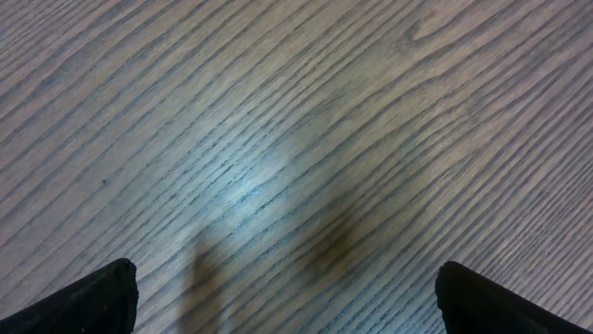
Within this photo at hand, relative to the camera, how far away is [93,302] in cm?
7.3

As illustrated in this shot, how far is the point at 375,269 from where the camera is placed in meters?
0.147

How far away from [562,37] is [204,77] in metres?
0.198

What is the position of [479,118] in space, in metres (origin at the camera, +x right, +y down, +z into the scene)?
(0.098, -0.025, 0.158)

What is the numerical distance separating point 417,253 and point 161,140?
14.1cm

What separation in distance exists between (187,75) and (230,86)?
0.078ft

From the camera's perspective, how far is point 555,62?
16.2 centimetres

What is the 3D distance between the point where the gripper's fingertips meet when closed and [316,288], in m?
0.057

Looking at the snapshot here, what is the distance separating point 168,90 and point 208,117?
0.088 ft

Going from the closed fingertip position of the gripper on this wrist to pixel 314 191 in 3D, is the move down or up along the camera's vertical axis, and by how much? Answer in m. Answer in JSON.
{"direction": "up", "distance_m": 0.022}

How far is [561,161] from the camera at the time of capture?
0.507ft

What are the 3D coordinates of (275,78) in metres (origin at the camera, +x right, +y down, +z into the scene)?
(-0.010, -0.047, 0.160)

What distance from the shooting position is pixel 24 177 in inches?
5.99

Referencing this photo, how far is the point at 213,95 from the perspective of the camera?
15.9cm

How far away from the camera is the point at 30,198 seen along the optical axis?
0.151 m

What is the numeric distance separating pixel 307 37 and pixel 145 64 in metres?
0.089

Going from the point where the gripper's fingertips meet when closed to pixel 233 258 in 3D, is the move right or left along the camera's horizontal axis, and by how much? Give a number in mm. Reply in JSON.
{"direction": "left", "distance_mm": 29}

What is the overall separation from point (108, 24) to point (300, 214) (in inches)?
5.82

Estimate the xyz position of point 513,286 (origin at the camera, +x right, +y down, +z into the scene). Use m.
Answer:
(0.108, 0.059, 0.146)

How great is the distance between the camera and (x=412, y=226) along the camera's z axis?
0.491ft

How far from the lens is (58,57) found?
162 mm

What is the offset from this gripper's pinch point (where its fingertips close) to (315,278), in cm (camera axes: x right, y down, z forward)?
(1.1, 2.0, 5.1)
